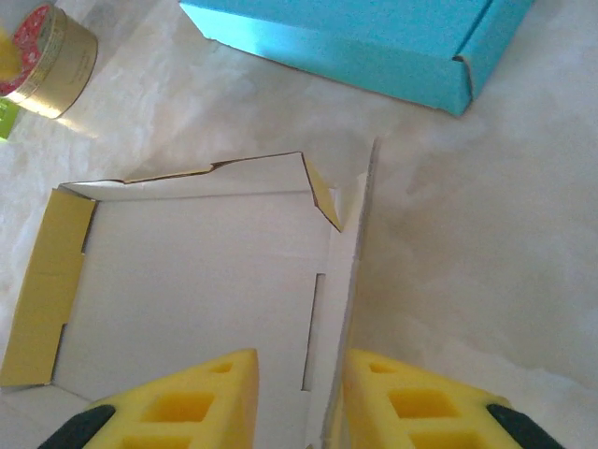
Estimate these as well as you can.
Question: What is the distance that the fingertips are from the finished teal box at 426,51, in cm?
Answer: 11.9

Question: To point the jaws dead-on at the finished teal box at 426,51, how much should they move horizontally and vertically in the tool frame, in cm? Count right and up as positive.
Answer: (4.7, 7.2)

